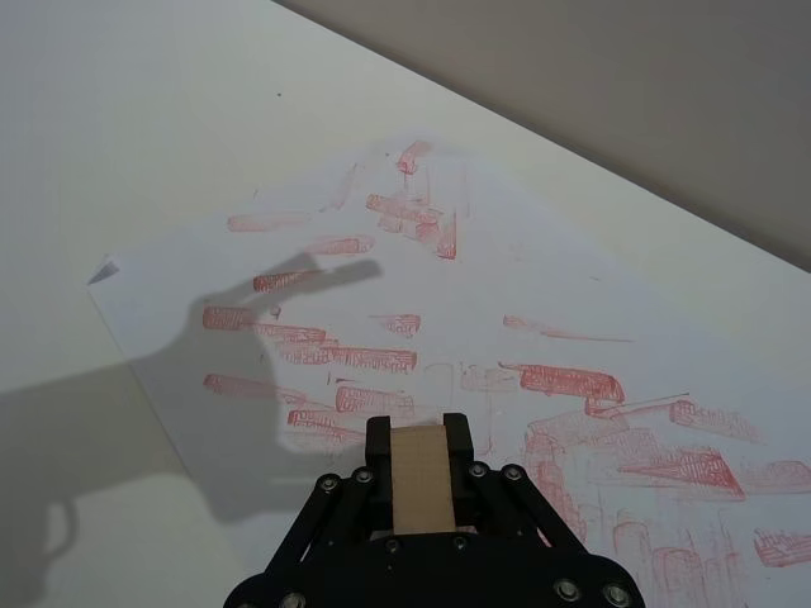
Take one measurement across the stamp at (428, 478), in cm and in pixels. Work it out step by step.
True size: about 1.7 cm
Endpoints: (392, 480), (450, 477)
Apparent size = sqrt((450 - 392)^2 + (480 - 477)^2) = 58 px
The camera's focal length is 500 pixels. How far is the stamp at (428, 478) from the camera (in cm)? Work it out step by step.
Depth = focal length * true size / apparent size = 500 * 1.7 / 58 = 14.7 cm
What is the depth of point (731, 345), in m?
0.221
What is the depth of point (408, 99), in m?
0.328
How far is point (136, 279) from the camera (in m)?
0.235
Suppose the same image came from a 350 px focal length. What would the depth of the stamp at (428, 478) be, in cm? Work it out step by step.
Depth = focal length * true size / apparent size = 350 * 1.7 / 58 = 10.3 cm
